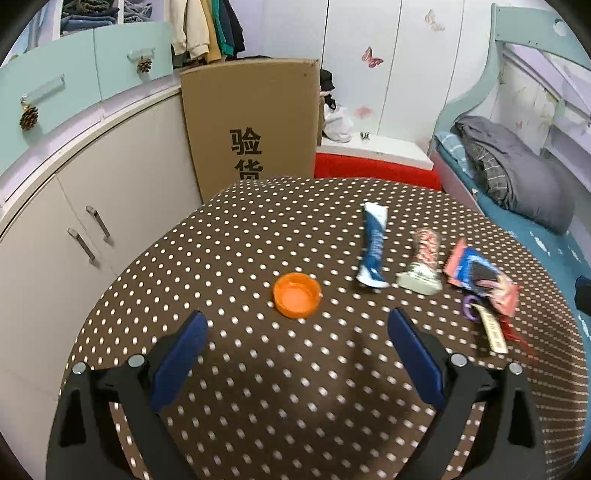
Q: Checking: how far is the orange cap from my camera right now (millimeters)? Number only. Don't guess: give "null" if it isn't shown.
A: 156
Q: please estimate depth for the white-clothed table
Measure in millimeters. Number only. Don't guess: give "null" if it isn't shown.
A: null
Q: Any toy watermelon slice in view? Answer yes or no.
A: no
Q: Depth order question: does the table at (257, 240) come after the point at (167, 381) going away from the camera? Answer yes or no. Don't guess: give "null" if it isn't shown.
A: yes
